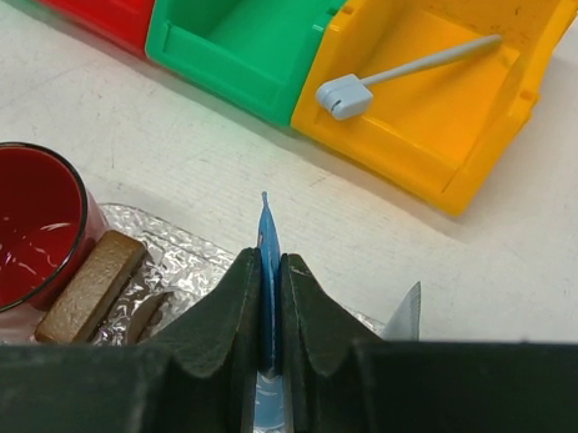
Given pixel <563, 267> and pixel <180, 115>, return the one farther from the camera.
Pixel <180, 115>
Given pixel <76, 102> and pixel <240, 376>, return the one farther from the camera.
Pixel <76, 102>
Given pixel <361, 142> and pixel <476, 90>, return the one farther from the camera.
Pixel <476, 90>
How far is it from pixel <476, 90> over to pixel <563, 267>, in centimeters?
14.0 cm
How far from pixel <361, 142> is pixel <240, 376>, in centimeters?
24.3 cm
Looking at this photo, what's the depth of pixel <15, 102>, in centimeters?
36.2 cm
